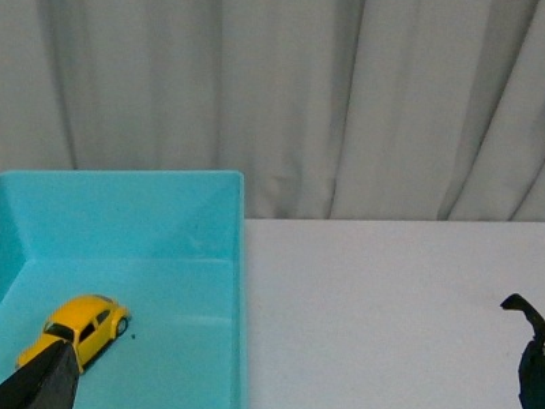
How far to the side of the end effector does the yellow beetle toy lie in m? left: 0.127
how far forward must the claw go to be level with the yellow beetle toy
Use m. 0.244
